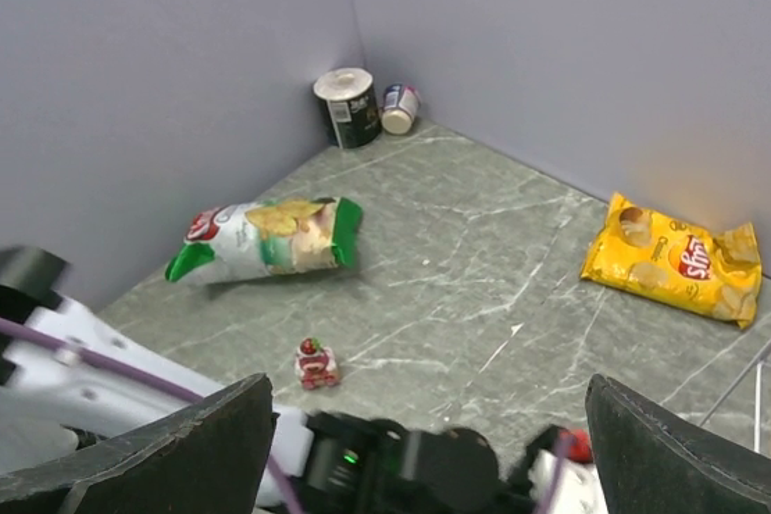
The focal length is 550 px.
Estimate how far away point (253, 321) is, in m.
0.777
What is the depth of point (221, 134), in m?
0.853
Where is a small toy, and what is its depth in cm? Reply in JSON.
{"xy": [316, 359], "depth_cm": 67.5}
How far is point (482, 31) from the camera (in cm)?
81.9
